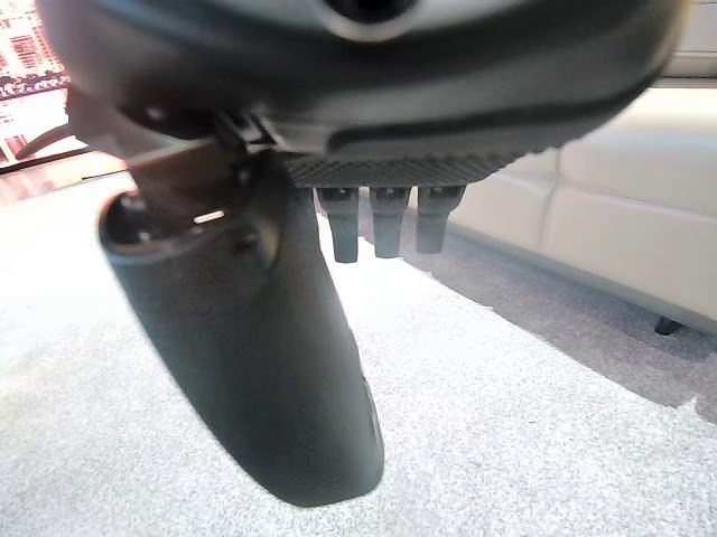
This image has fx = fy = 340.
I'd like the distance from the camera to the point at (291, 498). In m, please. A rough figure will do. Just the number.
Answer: 0.08
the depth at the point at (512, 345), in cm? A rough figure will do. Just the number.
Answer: 57
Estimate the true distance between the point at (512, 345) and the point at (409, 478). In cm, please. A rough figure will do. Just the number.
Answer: 28
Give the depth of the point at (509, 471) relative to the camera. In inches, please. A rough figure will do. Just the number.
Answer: 16
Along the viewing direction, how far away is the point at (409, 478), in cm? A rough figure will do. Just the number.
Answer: 41
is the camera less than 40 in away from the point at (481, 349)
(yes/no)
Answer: yes
